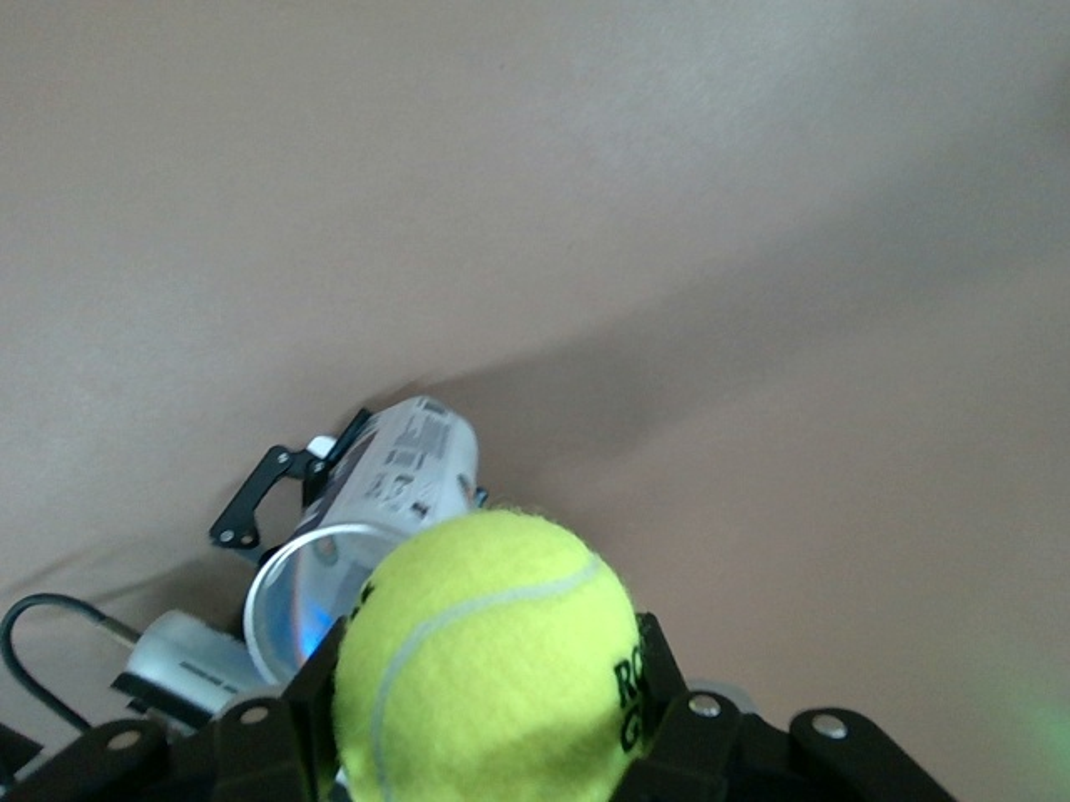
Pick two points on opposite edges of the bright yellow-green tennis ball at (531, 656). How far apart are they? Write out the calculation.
Actual size ≈ 6.0 cm
Opposite edges: (340, 656), (639, 656)
Size in pixels = 639 − 340 = 299 px
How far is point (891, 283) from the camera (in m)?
0.41
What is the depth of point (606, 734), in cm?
11.9
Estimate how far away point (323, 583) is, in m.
0.26
